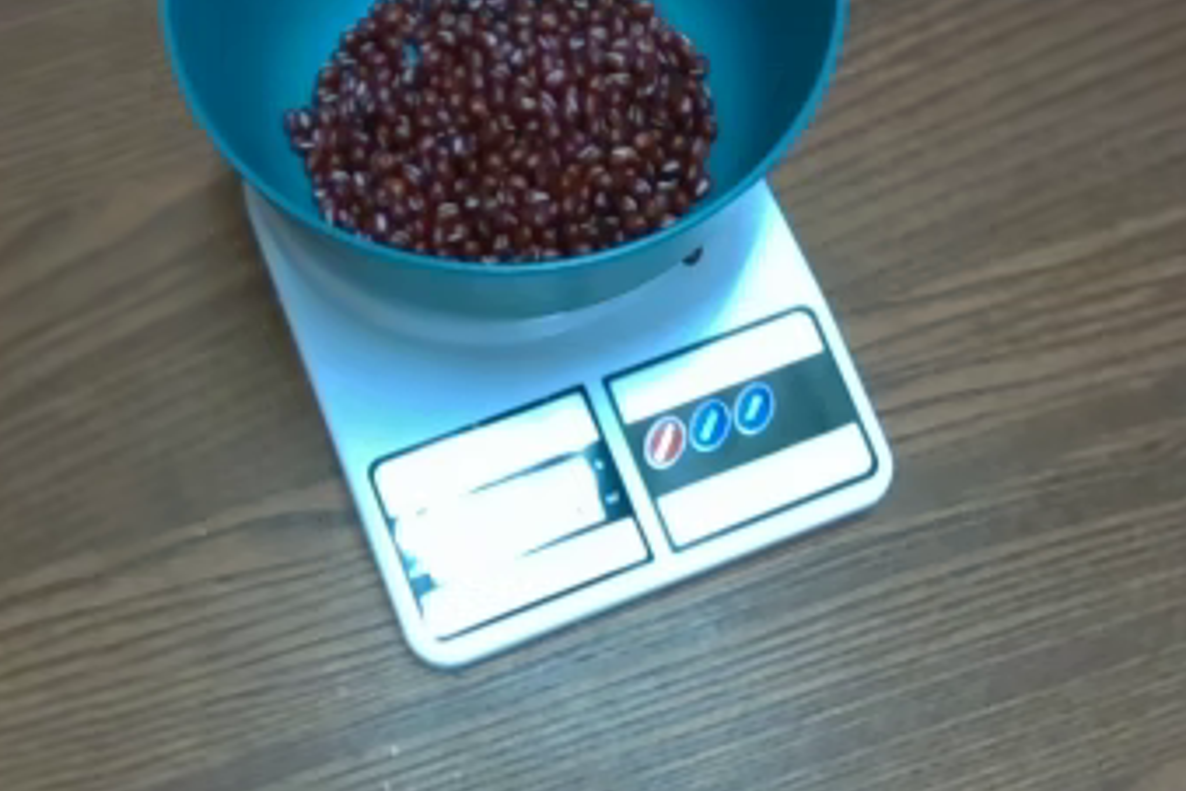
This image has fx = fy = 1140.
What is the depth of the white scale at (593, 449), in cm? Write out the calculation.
True size ≈ 15.0 cm
Edges: (333, 438), (802, 262)
Apparent size = sqrt((802 - 333)^2 + (438 - 262)^2) = 501 px
Depth = focal length * true size / apparent size = 1140 * 15.0 / 501 = 34.1 cm
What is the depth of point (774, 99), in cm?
29.9
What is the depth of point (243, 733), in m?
0.326
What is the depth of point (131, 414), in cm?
35.1
